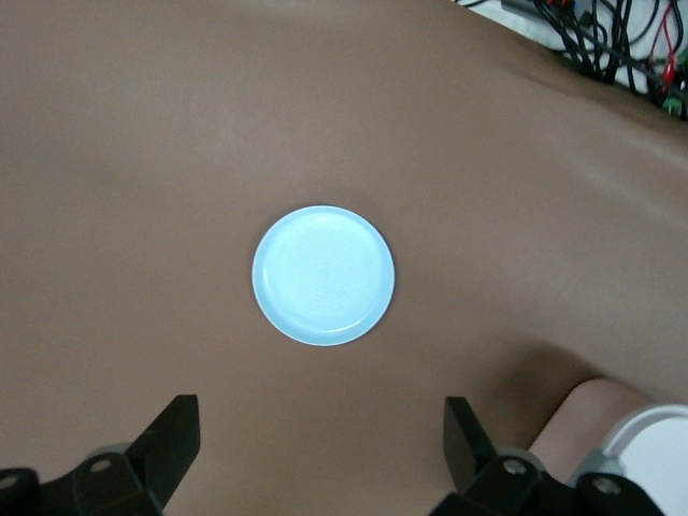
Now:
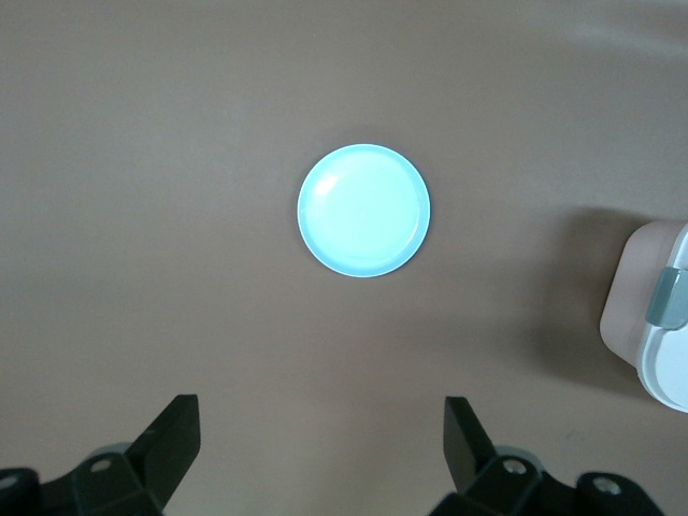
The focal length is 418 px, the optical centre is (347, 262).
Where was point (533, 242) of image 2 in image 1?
[484, 360]
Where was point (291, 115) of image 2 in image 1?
[278, 158]
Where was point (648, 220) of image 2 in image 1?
[602, 375]
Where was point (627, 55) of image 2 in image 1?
[629, 205]
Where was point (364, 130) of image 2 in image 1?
[348, 197]
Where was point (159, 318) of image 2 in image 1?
[78, 323]
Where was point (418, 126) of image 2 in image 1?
[404, 210]
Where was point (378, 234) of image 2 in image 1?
[331, 307]
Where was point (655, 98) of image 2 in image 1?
[643, 256]
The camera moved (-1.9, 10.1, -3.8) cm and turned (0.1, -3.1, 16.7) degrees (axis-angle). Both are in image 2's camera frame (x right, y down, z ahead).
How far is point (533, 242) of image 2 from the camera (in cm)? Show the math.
In image 1: (484, 360)
Lens distortion: small
Corrected for the turn = (484, 360) rotated by (-0.1, 3.1, -16.7) degrees = (532, 315)
Disparity in y = 315 - 242 = 73 px
Pixels from centre = 315 - 262 = 53 px
Depth = (focal length · move down - pixels from centre · move ahead) / disparity = (418 · 10.1 - 53 · (-3.8)) / 73 = (4221.8 - (-201.4)) / 73 = 4423.2 / 73 = 60.6 cm
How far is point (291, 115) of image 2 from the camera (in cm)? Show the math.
In image 1: (278, 158)
Lens distortion: small
Corrected for the turn = (278, 158) rotated by (-0.1, 3.1, -16.7) degrees = (274, 180)
Disparity in y = 180 - 115 = 65 px
Pixels from centre = 180 - 262 = -82 px
Depth = (focal length · move down - pixels from centre · move ahead) / disparity = (418 · 10.1 - (-82) · (-3.8)) / 65 = (4221.8 - 311.6) / 65 = 3910.2 / 65 = 60.2 cm
